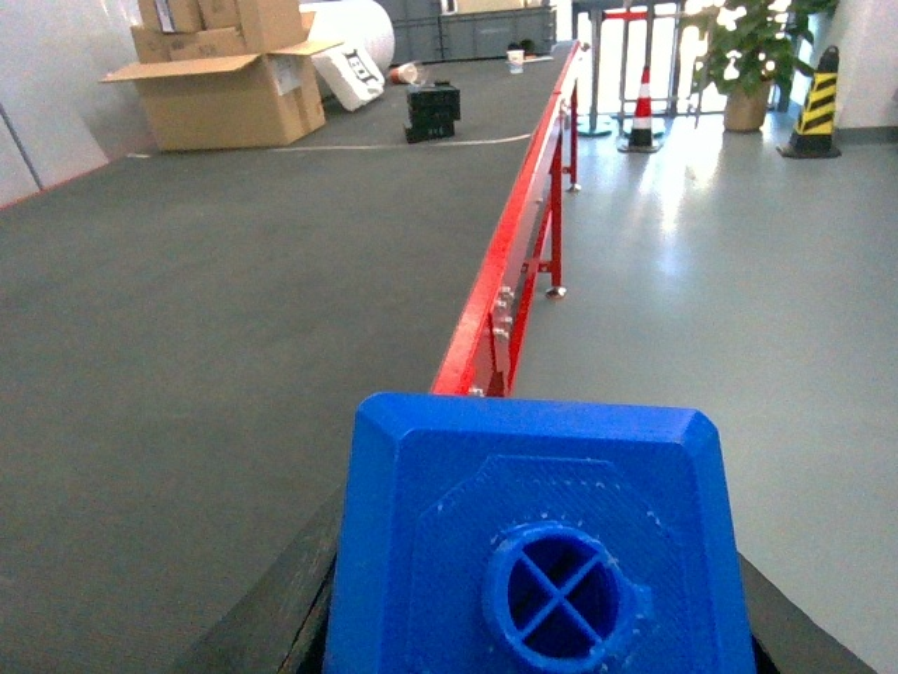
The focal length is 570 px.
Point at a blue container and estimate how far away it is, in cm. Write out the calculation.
Position in the image: (525, 537)
Edges: (343, 534), (733, 534)
Size in pixels = 733 - 343 = 390 px
Actual size ~ 4.5 cm
Depth = focal length * actual size / size in pixels = 570 * 4.5 / 390 = 6.6 cm
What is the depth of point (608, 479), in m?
0.065
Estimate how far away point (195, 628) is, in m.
0.390
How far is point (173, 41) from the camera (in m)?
1.604
